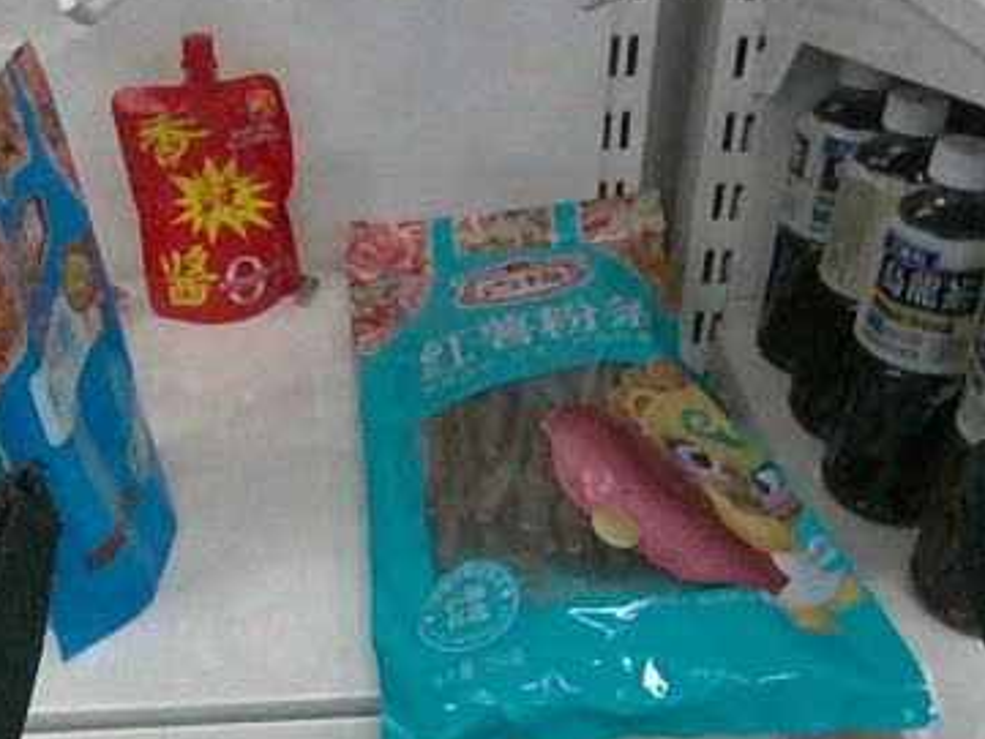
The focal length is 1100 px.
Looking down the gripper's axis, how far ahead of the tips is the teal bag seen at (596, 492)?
28.1 cm from the fingertips.

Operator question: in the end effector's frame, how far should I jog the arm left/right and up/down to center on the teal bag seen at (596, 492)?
It's 7.7 cm to the right and 25.2 cm down in the gripper's frame.

